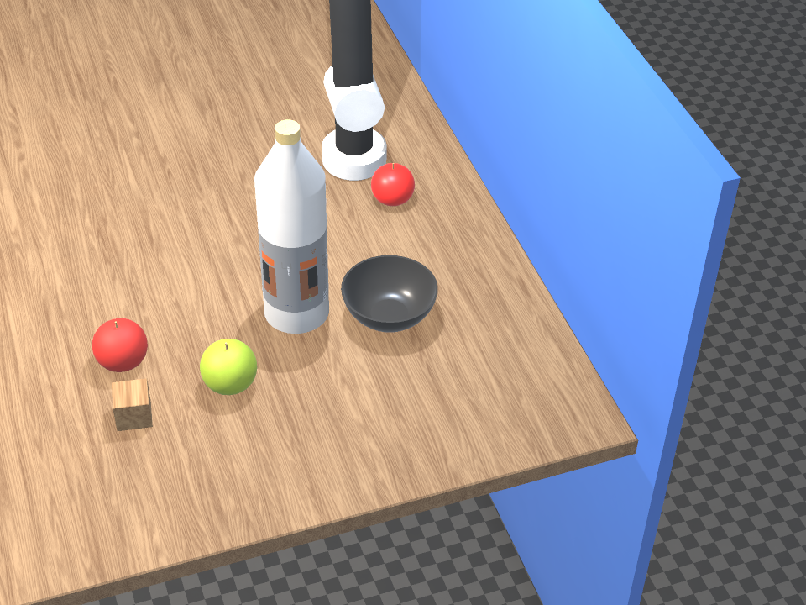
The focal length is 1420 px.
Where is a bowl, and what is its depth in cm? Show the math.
Pixel: (389, 292)
Opposite edges: (342, 294), (437, 294)
Span in the image = 437 - 342 = 95 px
True span ~ 12.7 cm
Distance from the camera = focal length * true span / span in the image = 1420 * 12.7 / 95 = 189.8 cm
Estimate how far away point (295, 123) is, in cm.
171.4
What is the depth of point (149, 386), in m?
1.82
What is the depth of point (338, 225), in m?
2.05
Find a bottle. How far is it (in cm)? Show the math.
Pixel: (292, 234)
Opposite edges: (257, 227), (325, 225)
Span in the image = sqrt((325 - 257)**2 + (227 - 225)**2) = 68 px
True span ~ 8.6 cm
Distance from the camera = focal length * true span / span in the image = 1420 * 8.6 / 68 = 179.6 cm
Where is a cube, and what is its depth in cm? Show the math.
Pixel: (132, 404)
Opposite edges: (128, 381), (134, 428)
Span in the image = sqrt((134 - 128)**2 + (428 - 381)**2) = 47 px
True span ~ 5.9 cm
Distance from the camera = focal length * true span / span in the image = 1420 * 5.9 / 47 = 178.3 cm
